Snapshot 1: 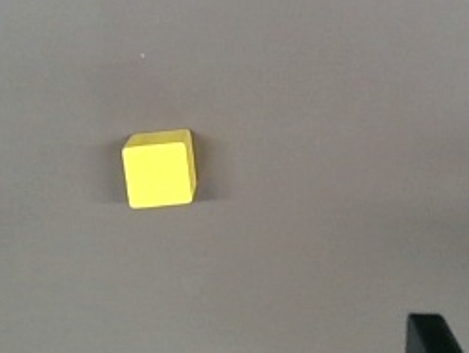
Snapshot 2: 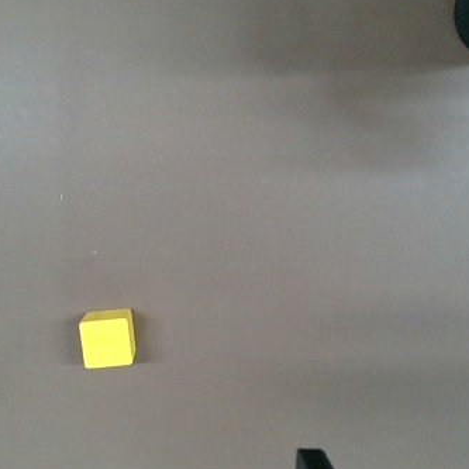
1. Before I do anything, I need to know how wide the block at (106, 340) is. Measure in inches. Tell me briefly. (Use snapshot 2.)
I'd estimate 2.2 inches.
